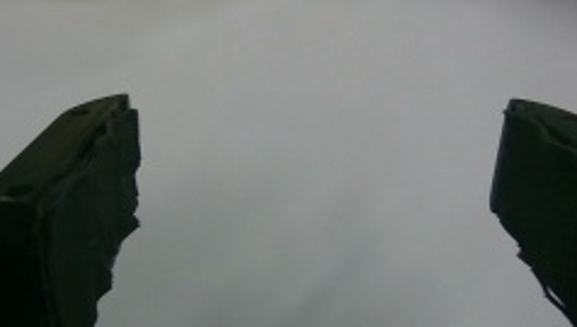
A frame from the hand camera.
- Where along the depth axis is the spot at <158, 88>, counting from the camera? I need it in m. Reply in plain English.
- Relative to the camera, the spot at <158, 88> sits at a depth of 0.228 meters.
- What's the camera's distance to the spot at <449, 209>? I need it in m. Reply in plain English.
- Seen from the camera, the spot at <449, 209> lies at a depth of 0.217 meters.
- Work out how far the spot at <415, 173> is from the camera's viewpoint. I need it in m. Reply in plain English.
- The camera is separated from the spot at <415, 173> by 0.224 meters.
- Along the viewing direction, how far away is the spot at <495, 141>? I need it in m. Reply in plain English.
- The range from the camera to the spot at <495, 141> is 0.241 meters.
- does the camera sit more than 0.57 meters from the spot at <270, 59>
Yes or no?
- No
